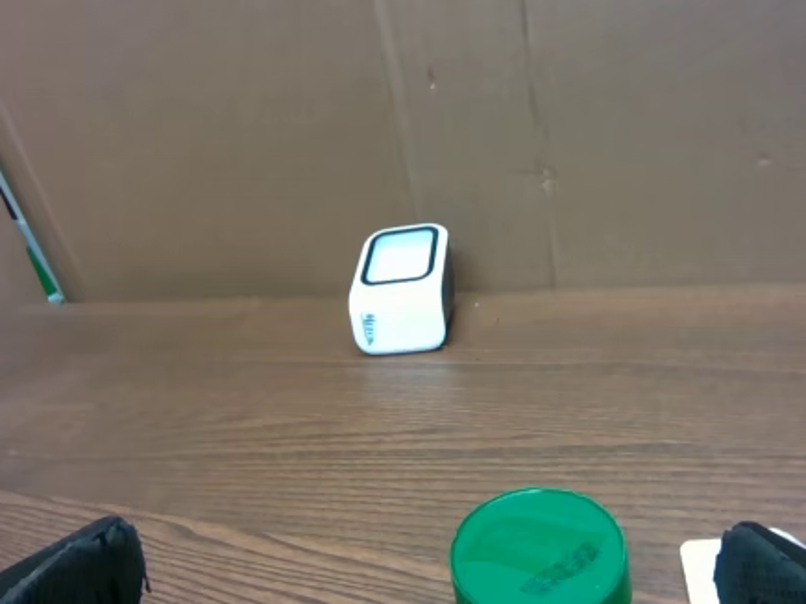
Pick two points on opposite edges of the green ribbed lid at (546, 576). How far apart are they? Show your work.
True size ~ 6.1 cm
Edges: (455, 588), (627, 566)
Size in the image = sqrt((627 - 455)**2 + (588 - 566)**2) = 173 px
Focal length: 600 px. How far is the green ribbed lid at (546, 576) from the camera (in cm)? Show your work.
Depth = focal length * true size / size in the image = 600 * 6.1 / 173 = 21.2 cm
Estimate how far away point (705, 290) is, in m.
0.57
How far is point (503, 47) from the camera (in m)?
0.55
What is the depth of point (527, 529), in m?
0.23
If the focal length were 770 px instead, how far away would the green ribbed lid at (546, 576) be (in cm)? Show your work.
Depth = focal length * true size / size in the image = 770 * 6.1 / 173 = 27.2 cm
